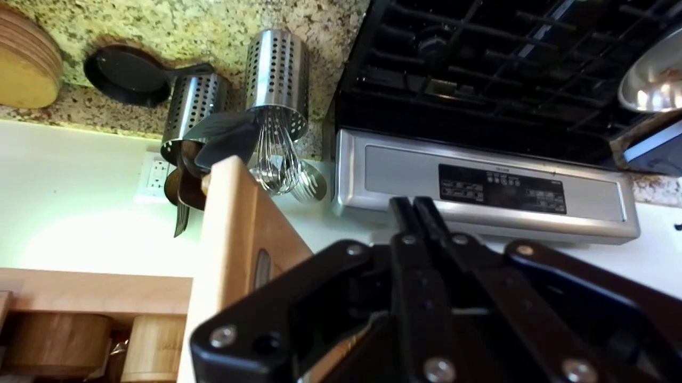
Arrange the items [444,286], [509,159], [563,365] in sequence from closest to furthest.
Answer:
[563,365]
[444,286]
[509,159]

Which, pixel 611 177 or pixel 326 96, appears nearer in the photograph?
pixel 326 96

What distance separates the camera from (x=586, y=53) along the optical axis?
2.591 ft

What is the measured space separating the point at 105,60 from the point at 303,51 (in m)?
0.395

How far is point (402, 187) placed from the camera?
0.790 metres

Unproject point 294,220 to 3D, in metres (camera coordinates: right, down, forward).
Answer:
(-0.107, 0.061, 0.851)

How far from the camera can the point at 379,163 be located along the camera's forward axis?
0.796 meters

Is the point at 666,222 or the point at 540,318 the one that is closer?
the point at 540,318

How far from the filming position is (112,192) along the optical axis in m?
0.775

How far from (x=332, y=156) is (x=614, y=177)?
72.7cm

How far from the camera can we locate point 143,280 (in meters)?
0.437

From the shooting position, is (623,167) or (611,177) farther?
(623,167)

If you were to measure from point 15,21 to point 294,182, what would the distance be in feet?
1.826

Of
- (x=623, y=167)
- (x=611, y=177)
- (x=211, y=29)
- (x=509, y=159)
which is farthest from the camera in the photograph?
(x=623, y=167)

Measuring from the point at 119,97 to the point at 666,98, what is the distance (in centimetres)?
113.3

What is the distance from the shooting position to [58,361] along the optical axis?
0.413 meters

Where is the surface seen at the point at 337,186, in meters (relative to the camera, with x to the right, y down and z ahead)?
(-0.013, -0.011, 0.772)

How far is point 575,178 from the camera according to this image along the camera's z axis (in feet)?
3.103

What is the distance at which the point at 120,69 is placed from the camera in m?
0.791

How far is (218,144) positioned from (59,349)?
33.5 cm

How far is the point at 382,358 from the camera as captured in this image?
0.082 meters

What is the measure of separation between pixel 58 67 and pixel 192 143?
0.314 metres

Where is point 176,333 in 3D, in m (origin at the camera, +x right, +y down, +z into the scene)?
(-0.193, 0.164, 0.453)
